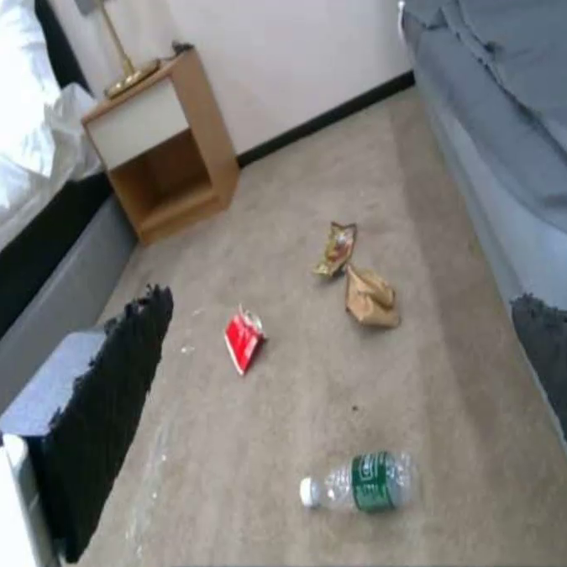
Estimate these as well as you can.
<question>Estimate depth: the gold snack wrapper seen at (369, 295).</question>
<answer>34.4 inches.</answer>
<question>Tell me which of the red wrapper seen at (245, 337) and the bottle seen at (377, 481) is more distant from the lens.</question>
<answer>The red wrapper.</answer>
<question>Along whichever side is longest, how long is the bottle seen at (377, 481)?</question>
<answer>7.3 inches.</answer>
